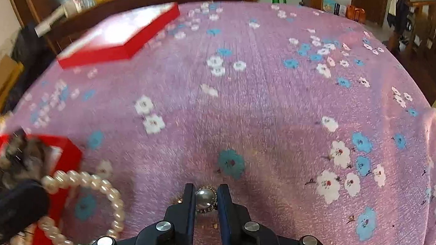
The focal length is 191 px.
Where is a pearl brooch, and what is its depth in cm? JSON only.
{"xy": [207, 200], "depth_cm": 12.6}
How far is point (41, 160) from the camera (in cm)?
15.4
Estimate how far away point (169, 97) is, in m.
0.210
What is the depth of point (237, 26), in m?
0.317
